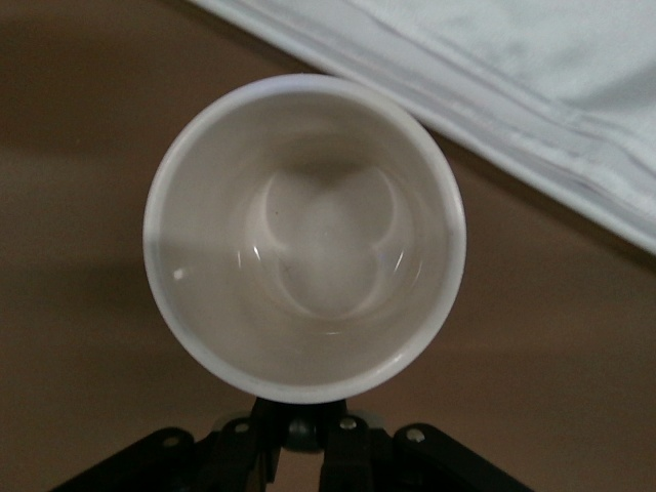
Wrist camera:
Is the width of the cup above 20 cm? (Y/N)
=> N
How far away does the cup sit from the point where this was shot, in centimetres? A rough figure will do.
=> 19
